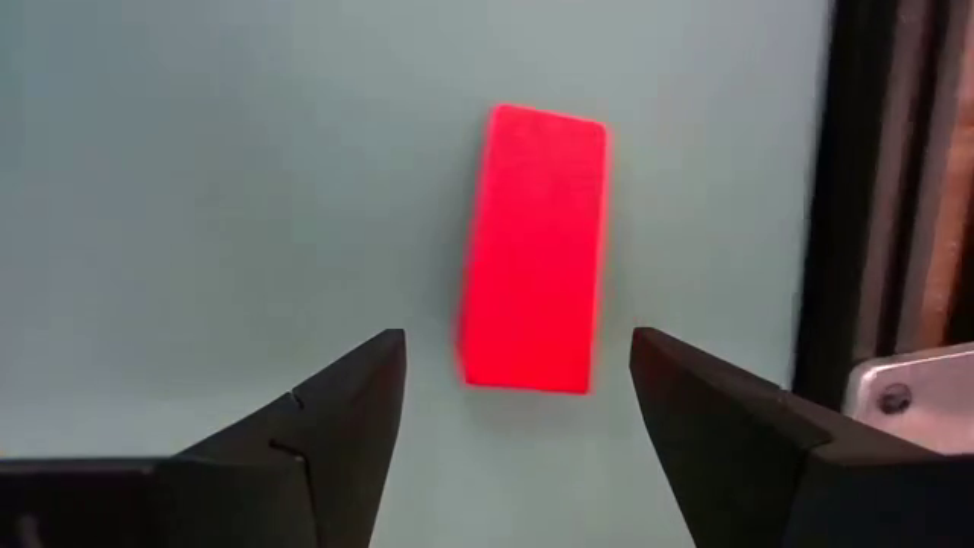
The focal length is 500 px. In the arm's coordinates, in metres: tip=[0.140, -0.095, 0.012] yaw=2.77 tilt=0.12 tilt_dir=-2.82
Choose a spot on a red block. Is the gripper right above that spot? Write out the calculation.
Red block: at (531, 250)
Spot straight below the gripper: (522, 329)
Gap right in the picture ≈ 0.004 m
Gap up in the picture ≈ 0.019 m
Picture right, in the arm's axes = (cos(yaw), sin(yaw)) = (cos(2.77), sin(2.77)) = (-0.932, 0.363)
Picture up, in the arm's axes = (-sin(yaw), cos(yaw)) = (-0.363, -0.932)
Move = gap right × picture right + gap up × picture up = 0.004 × (-0.932, 0.363) + 0.019 × (-0.363, -0.932) = (-0.011, -0.016) m
Target = tip + move = (0.140, -0.095) + (-0.011, -0.016) = (0.129, -0.111) m
Distance to move = √((-0.011)² + (-0.016)²) = 0.019 m
Lined up (within 0.02 m)? 0.019 < 0.02, so yes
